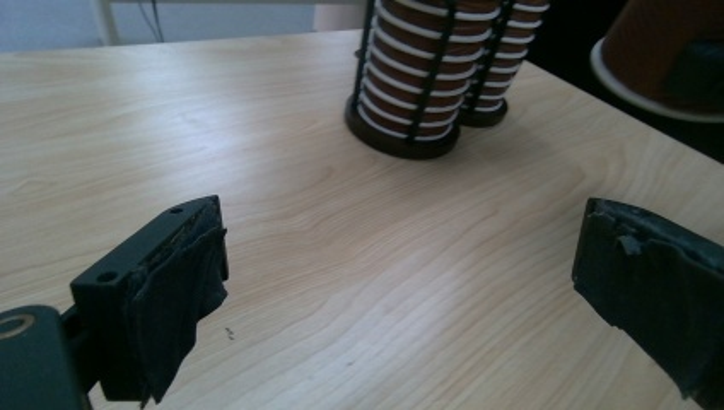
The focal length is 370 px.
the point at 176,110/the point at 176,386 farther from lens: point at 176,110
the point at 468,328 camera distance (centimeters): 20.2
the point at 386,139 camera range (centimeters): 30.4
